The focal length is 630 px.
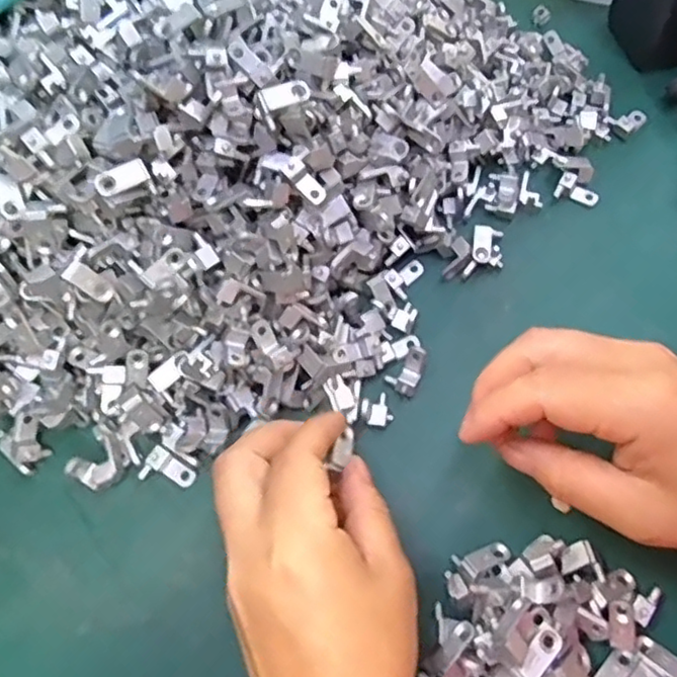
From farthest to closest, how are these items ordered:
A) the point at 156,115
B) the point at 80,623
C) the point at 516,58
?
1. the point at 516,58
2. the point at 80,623
3. the point at 156,115

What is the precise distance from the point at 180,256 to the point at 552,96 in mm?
235

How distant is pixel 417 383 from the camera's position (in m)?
0.321

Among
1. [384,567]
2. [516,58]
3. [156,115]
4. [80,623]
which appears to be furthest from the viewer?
[516,58]

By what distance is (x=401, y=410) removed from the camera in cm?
32.2

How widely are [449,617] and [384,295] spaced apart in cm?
15.2

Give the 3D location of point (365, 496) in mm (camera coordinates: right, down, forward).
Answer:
(13, 64, 275)

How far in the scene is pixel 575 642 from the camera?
10.69 inches

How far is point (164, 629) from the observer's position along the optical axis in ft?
1.022

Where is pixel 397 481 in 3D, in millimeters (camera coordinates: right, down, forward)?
(30, 67, 314)

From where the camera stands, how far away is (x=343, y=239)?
31.8 centimetres

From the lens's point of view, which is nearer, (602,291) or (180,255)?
(180,255)

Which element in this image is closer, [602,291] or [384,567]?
[384,567]

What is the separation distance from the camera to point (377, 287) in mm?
335

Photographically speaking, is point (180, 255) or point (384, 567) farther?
point (180, 255)

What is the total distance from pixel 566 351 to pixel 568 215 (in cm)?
13.9

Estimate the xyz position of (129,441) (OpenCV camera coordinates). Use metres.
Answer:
(-0.101, 0.049, 0.331)

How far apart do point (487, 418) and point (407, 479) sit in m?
0.082

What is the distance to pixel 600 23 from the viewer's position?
384 millimetres

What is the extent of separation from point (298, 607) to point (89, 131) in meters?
0.218

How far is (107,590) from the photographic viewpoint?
1.055 ft

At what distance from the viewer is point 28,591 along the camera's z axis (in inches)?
12.89

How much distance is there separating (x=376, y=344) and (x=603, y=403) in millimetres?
124
